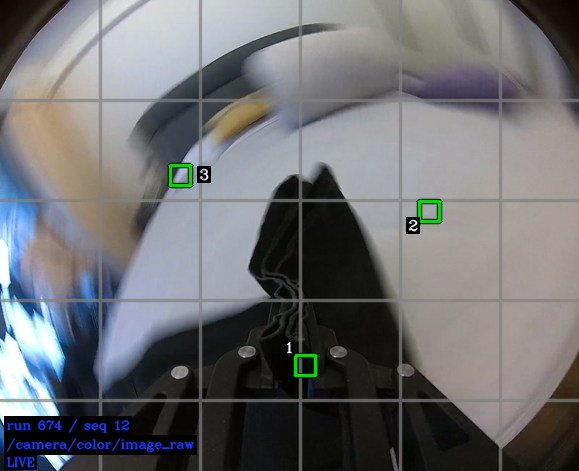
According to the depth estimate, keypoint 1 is 0.3 ft from the camera.
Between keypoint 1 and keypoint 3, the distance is 5.6 ft.
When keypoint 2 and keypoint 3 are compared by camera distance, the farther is keypoint 3.
